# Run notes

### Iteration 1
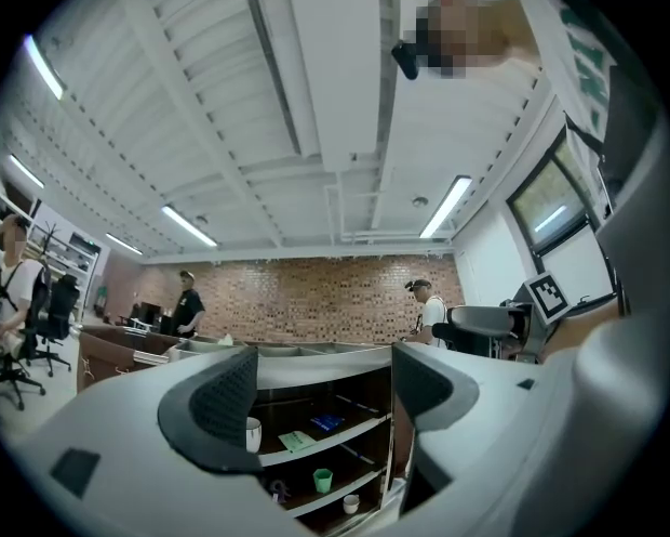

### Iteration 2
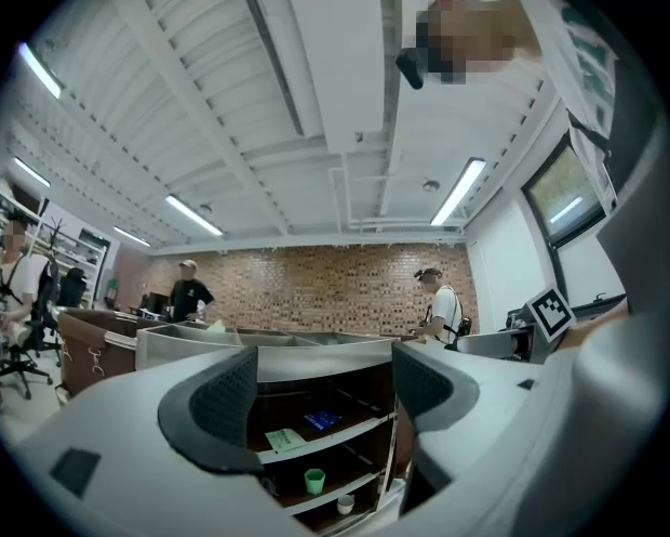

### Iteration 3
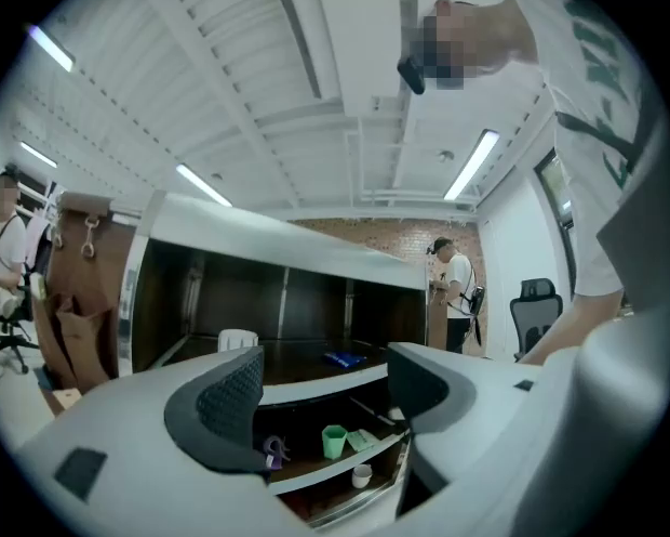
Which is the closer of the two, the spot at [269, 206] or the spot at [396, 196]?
The spot at [396, 196]
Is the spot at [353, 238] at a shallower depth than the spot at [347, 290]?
No
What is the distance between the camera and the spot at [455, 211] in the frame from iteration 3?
8.5 ft
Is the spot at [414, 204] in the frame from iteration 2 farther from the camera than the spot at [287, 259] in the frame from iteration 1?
No
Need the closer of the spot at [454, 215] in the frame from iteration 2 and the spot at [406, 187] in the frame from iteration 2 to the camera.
The spot at [406, 187] in the frame from iteration 2
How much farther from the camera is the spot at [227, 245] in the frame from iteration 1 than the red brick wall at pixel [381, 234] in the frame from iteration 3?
1.9 ft
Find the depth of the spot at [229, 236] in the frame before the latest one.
11.3 ft
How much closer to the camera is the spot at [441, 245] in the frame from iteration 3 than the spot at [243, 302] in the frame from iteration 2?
4.9 ft
